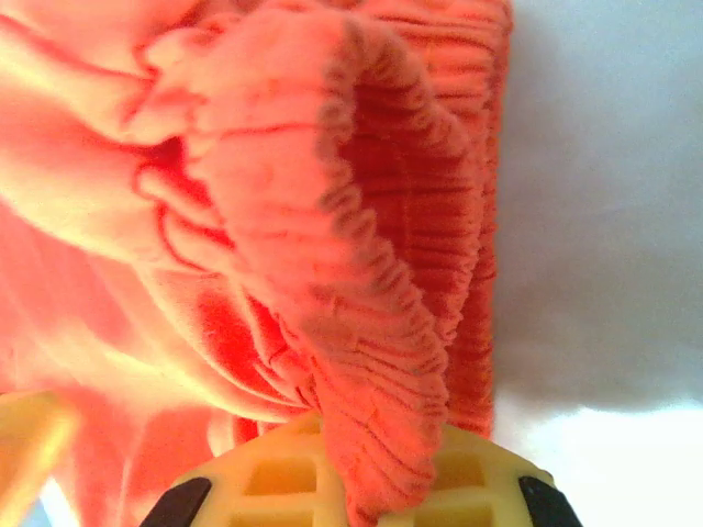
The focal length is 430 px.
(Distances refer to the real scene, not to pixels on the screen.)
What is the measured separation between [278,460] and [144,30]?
9.5 cm

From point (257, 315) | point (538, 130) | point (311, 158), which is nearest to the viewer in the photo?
point (311, 158)

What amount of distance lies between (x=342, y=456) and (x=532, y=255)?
0.054 m

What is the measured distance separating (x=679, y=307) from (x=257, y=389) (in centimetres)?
9.2

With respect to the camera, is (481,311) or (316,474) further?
(481,311)

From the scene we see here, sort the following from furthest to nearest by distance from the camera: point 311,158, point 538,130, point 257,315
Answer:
point 257,315
point 538,130
point 311,158

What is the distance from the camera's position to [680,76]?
2.63 inches

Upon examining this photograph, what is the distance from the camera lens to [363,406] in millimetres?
66

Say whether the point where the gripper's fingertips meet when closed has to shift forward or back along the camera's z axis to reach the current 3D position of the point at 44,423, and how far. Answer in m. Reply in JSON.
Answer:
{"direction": "forward", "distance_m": 0.048}

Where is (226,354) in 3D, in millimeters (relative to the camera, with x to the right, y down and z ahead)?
(-32, 22, 110)

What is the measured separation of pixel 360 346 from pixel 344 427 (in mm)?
14

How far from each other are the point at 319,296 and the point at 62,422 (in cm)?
13.3

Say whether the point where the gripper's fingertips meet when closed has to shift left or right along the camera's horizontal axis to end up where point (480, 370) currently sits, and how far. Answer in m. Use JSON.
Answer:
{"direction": "right", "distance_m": 0.028}

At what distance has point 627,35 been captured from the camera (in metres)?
0.069

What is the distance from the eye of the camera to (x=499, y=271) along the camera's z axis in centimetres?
9.4

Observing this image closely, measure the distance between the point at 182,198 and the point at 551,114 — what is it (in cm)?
7.7

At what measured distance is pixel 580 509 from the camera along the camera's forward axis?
0.097 m

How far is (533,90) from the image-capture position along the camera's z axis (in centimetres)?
8.0

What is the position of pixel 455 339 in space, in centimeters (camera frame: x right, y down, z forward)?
(2.3, 1.6, 9.6)

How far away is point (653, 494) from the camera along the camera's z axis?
8.7cm

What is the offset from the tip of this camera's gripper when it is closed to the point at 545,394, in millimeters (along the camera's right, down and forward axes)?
(42, -7, 2)

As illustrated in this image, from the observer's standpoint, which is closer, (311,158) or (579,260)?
(311,158)

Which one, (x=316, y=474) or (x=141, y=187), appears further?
(x=141, y=187)

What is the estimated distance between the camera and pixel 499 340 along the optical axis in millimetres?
98

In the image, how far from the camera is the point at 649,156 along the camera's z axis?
7.2 centimetres

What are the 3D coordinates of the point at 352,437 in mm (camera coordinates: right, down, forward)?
(0, 26, 66)

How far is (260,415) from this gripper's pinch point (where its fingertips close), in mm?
36
